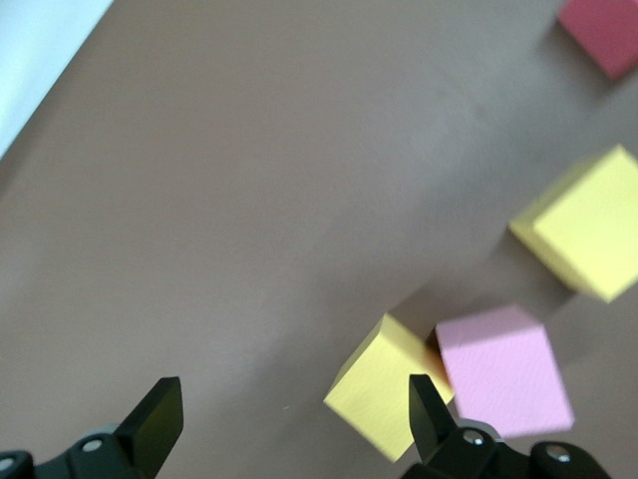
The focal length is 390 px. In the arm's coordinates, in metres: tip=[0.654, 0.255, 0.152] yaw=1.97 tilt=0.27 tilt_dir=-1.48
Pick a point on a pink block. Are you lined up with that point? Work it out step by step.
Pink block: pixel (496, 354)
Going straight down, the gripper lands at: (355, 308)
Error right in the picture ≈ 0.096 m
Error up in the picture ≈ -0.012 m
Picture right, in the arm's axes = (cos(yaw), sin(yaw)) = (cos(1.97), sin(1.97)) = (-0.389, 0.921)
Picture up, in the arm's axes = (-sin(yaw), cos(yaw)) = (-0.921, -0.389)
Move = error right · picture right + error up · picture up = 0.096 · (-0.389, 0.921) + (-0.012) · (-0.921, -0.389) = (-0.026, 0.093) m
Goal = tip + move = (0.654, 0.255) + (-0.026, 0.093) = (0.628, 0.348) m
Length of the move = √((-0.026)² + 0.093²) = 0.097 m
Lined up (within 0.02 m)? 0.097 ≥ 0.02, so no
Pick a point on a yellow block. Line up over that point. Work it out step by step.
Yellow block: pixel (369, 391)
Going straight down, the gripper lands at: (355, 308)
Error right in the picture ≈ 0.018 m
Error up in the picture ≈ -0.041 m
Picture right, in the arm's axes = (cos(yaw), sin(yaw)) = (cos(1.97), sin(1.97)) = (-0.389, 0.921)
Picture up, in the arm's axes = (-sin(yaw), cos(yaw)) = (-0.921, -0.389)
Move = error right · picture right + error up · picture up = 0.018 · (-0.389, 0.921) + (-0.041) · (-0.921, -0.389) = (0.031, 0.033) m
Goal = tip + move = (0.654, 0.255) + (0.031, 0.033) = (0.685, 0.288) m
Length of the move = √(0.031² + 0.033²) = 0.045 m
Lined up before the move (within 0.02 m)? 0.045 ≥ 0.02, so no
